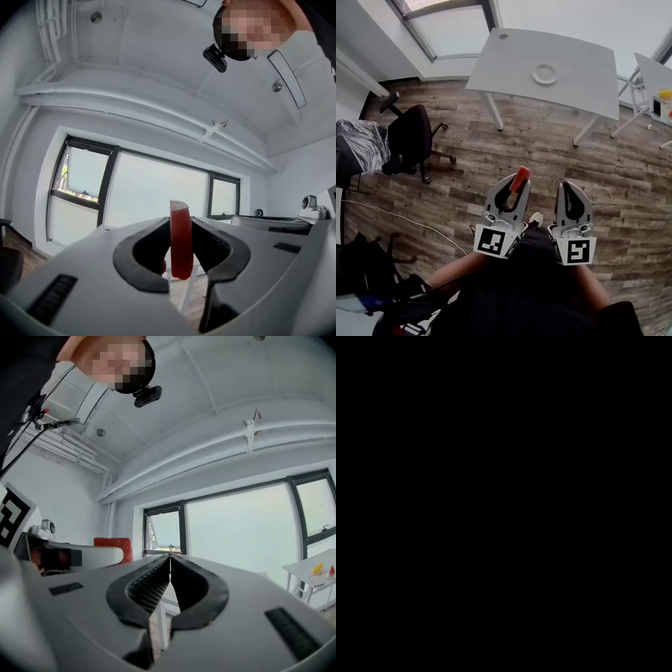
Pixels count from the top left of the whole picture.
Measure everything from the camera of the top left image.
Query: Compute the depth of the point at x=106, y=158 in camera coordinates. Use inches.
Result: 55.8 in
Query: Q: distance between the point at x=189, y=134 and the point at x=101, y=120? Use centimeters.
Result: 117.0 cm
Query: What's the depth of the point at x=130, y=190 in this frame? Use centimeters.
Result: 139.6 cm
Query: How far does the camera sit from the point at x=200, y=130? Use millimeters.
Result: 1147 mm
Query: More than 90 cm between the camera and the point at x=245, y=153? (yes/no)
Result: yes
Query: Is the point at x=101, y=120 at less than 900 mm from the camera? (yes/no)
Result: no
